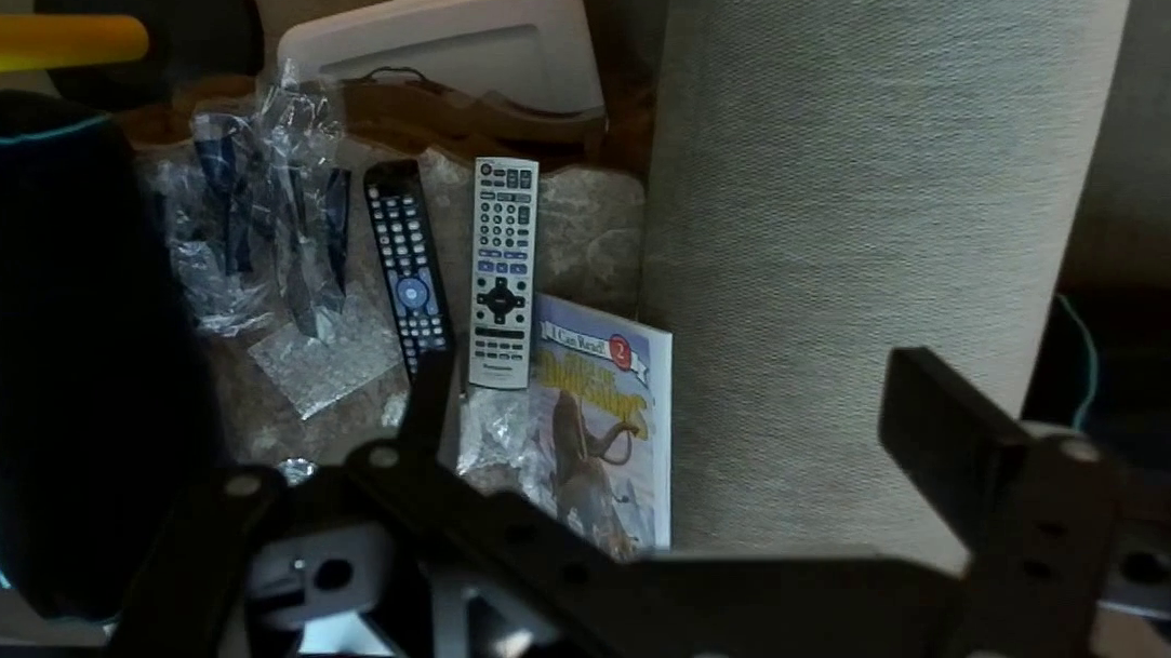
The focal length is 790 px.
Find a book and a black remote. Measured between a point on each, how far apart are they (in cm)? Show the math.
Book: pixel (600, 359), depth ≈ 59.6 cm
Black remote: pixel (394, 189), depth ≈ 62.2 cm
Gap in the image plane ≈ 20.6 cm
Depth gap = 62.2 - 59.6 = 2.6 cm
Distance = sqrt(gap in the image plane^2 + depth gap^2) = sqrt(20.6^2 + 2.6^2) = 20.8 cm
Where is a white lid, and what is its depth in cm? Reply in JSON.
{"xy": [484, 35], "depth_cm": 99.8}
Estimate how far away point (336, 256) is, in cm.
65.4
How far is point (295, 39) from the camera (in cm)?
107.3
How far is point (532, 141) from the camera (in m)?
0.77
